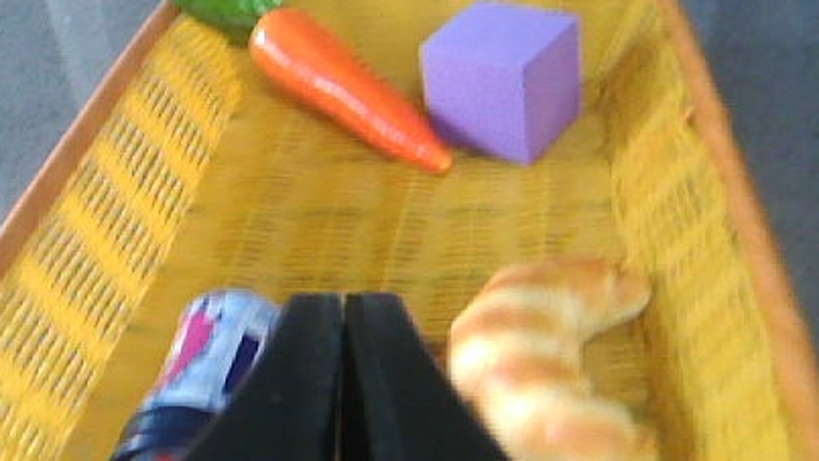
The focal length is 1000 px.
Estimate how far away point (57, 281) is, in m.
0.406
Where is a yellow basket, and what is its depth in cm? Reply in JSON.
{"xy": [187, 185], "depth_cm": 51.8}
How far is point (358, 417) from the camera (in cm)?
8.9
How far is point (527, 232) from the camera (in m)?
0.473
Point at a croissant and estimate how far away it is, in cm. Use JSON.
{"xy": [517, 340], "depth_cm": 36.2}
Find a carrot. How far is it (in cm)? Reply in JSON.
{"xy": [295, 49], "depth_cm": 54.3}
